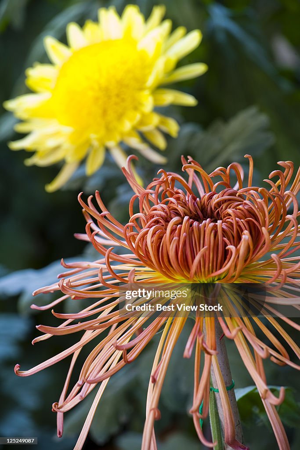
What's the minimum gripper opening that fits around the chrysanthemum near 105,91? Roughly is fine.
15 centimetres
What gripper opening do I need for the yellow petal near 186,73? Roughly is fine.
1 centimetre
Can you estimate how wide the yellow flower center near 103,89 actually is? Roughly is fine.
7 centimetres
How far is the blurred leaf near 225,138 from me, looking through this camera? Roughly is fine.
51 centimetres
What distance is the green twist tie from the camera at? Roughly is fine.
31 centimetres
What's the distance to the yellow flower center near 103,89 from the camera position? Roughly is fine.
47 centimetres
